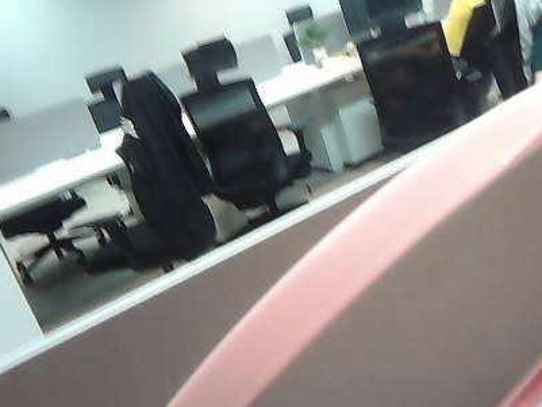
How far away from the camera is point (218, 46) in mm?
3234

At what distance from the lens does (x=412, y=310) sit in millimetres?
542

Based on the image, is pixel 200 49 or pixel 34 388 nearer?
pixel 34 388

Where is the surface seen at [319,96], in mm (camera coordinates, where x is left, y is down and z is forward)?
(-326, -716, 4093)

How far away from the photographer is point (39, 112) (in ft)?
12.143

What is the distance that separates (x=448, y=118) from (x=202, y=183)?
131.2 cm

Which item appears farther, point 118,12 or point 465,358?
point 118,12

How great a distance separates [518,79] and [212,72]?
1702 mm

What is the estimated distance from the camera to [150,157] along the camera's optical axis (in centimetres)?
258.9

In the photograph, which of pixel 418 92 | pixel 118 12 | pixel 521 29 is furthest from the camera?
pixel 118 12

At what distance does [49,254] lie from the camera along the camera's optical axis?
4628 mm

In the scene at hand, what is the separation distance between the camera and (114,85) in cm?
474.9

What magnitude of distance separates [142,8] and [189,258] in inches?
128.79

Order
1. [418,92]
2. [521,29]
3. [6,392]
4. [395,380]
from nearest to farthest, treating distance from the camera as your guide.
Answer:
[6,392], [395,380], [521,29], [418,92]

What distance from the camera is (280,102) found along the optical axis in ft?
11.881

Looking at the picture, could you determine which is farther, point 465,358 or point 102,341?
point 465,358

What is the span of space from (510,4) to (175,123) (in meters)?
1.523

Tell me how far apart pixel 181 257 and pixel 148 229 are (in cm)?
19.3

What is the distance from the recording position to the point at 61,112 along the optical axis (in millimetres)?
3753

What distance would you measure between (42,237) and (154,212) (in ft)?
7.217

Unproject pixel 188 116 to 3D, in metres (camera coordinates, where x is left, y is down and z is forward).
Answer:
(0.416, -0.440, 3.161)

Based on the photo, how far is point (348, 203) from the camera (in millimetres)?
493

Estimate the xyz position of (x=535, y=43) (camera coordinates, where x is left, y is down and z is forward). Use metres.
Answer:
(-0.792, -0.478, 1.785)
